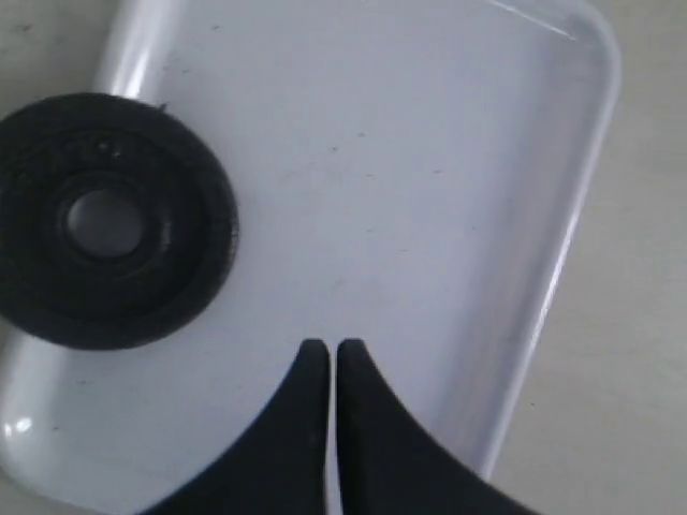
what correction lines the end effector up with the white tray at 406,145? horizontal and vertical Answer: Right by 3.0 centimetres, then up by 2.8 centimetres.
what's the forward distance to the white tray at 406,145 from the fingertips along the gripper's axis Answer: About 12.6 centimetres.
